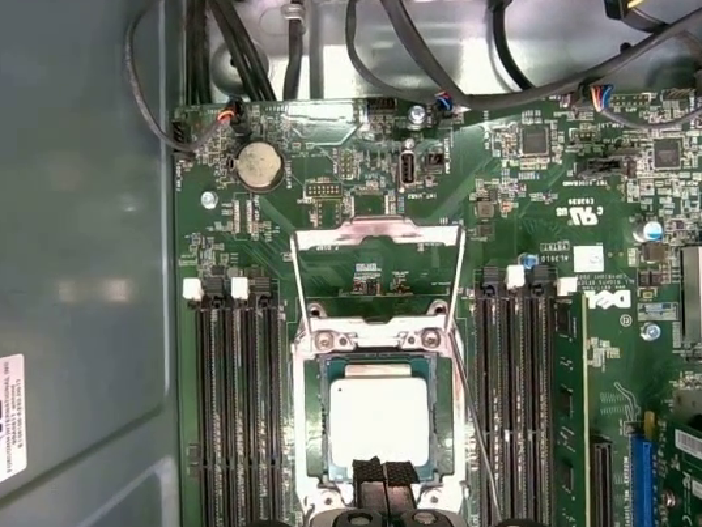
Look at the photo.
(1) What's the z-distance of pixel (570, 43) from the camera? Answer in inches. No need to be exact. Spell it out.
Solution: ten inches
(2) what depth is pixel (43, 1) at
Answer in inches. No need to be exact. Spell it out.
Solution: six inches
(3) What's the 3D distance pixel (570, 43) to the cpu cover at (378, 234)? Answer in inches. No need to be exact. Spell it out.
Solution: five inches
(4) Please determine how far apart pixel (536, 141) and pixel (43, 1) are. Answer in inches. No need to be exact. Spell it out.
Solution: seven inches
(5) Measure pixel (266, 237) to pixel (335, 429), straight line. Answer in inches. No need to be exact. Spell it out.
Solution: four inches
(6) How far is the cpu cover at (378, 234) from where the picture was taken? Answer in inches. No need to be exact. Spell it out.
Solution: nine inches
